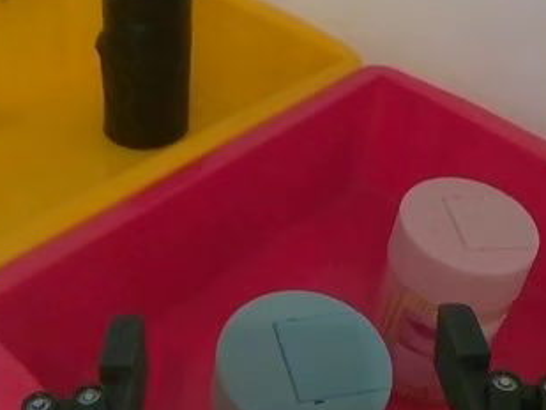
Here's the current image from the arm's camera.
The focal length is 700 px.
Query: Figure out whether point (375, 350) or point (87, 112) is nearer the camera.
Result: point (375, 350)
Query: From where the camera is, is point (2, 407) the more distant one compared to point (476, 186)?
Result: no
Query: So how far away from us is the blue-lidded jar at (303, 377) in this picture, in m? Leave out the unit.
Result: 0.193
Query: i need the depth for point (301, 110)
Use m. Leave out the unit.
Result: 0.326
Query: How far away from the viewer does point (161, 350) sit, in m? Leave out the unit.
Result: 0.294
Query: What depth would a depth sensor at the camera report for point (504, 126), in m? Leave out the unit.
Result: 0.336
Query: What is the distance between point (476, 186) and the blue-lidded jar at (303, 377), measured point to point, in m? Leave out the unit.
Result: 0.118
